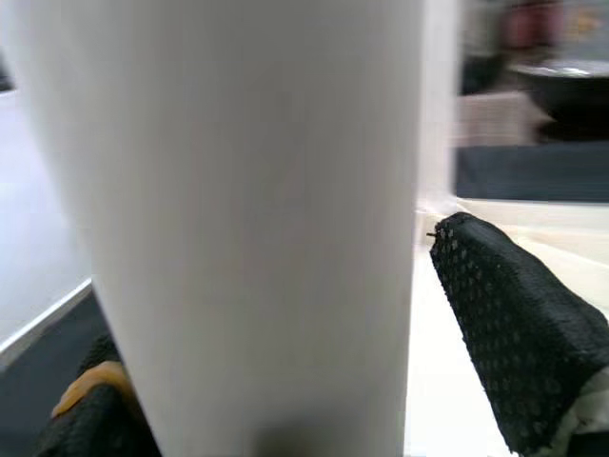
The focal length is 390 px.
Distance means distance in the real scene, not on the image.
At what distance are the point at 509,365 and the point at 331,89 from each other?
0.053 m

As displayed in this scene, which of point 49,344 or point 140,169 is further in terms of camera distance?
point 49,344

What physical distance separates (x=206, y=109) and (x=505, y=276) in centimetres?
5.6

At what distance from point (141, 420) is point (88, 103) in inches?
2.00

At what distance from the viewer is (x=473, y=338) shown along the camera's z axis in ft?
0.238

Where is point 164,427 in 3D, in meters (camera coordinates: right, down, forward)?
(-0.023, 0.034, 0.064)

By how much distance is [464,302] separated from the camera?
0.255 ft

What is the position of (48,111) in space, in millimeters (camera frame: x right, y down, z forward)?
(-37, -16, 55)

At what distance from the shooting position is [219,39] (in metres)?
0.048

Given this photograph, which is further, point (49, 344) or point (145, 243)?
point (49, 344)

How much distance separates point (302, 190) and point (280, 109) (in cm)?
1.1

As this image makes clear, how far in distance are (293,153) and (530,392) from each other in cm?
5.2

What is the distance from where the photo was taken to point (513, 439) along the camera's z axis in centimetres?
6.2

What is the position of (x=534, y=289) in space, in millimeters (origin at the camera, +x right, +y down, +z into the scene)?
(38, 11, 62)

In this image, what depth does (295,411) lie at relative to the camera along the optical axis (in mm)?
62

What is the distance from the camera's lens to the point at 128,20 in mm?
47

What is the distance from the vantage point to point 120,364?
0.065 m

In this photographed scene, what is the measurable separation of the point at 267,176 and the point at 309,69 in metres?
0.015

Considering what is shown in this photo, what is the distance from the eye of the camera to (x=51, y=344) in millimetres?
276

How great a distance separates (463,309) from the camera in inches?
3.07
